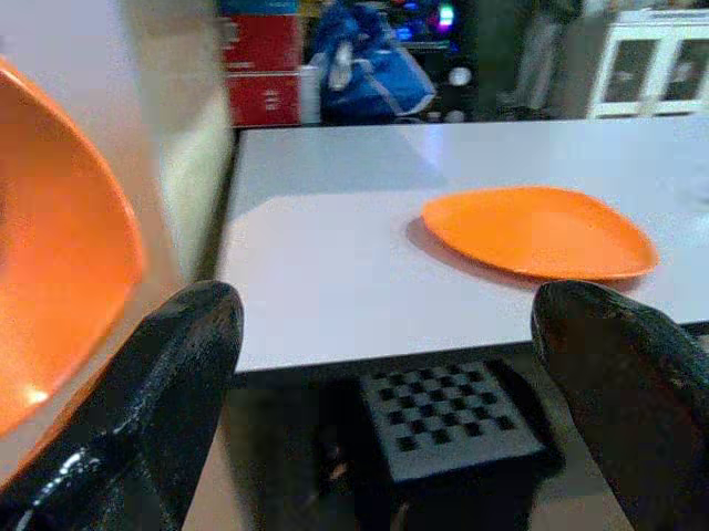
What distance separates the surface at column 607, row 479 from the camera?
The camera is 78 mm from the surface at column 607, row 479.
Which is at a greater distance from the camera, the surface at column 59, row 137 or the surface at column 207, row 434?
Farther: the surface at column 59, row 137
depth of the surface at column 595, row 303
Around 81 mm.
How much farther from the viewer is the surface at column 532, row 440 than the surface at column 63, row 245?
553 mm behind.
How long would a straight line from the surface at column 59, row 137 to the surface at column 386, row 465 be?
It comes to 705 mm.
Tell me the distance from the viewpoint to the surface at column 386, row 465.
761 mm, roughly.
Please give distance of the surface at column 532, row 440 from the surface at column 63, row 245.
Approximately 791 mm.
